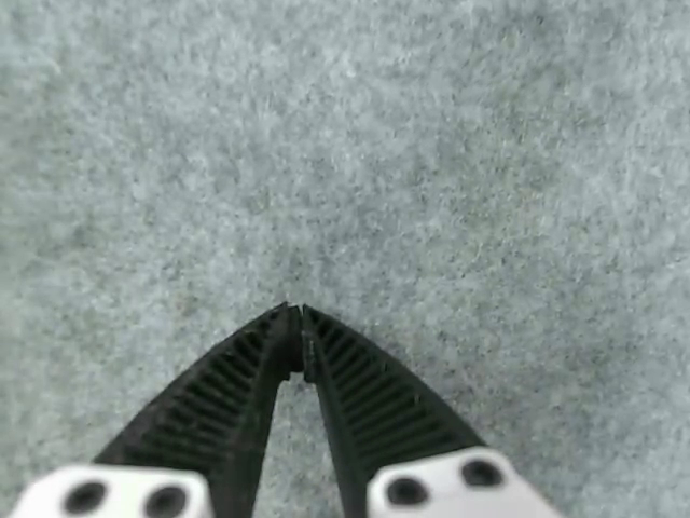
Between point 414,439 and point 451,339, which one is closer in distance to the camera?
point 414,439

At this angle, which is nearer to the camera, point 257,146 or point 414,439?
point 414,439

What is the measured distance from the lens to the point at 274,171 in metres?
0.121

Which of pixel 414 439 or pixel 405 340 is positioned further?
pixel 405 340

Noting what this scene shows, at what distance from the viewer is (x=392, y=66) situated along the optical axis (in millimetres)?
123

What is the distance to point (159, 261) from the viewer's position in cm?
11.9

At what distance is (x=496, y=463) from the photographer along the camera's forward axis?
0.078 metres

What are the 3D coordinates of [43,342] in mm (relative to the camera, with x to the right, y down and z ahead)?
(-70, 21, 116)

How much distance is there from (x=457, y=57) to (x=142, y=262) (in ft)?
0.307

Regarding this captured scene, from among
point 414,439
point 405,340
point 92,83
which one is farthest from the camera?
point 405,340

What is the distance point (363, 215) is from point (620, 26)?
0.087 m

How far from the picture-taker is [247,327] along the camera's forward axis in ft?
0.379

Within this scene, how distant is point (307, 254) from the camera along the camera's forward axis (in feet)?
0.412

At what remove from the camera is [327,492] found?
0.136 meters

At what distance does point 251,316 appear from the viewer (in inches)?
4.92

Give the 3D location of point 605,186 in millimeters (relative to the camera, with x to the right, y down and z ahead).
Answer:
(76, -19, 140)

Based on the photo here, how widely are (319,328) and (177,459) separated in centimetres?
4.5

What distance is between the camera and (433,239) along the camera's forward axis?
132 mm

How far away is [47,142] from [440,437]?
4.11 inches

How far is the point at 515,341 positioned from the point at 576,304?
0.070 feet

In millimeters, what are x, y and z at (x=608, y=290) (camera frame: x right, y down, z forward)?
(80, 11, 145)

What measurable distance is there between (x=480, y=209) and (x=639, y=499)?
4.42 inches

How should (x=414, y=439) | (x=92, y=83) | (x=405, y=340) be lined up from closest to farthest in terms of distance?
(x=414, y=439) < (x=92, y=83) < (x=405, y=340)
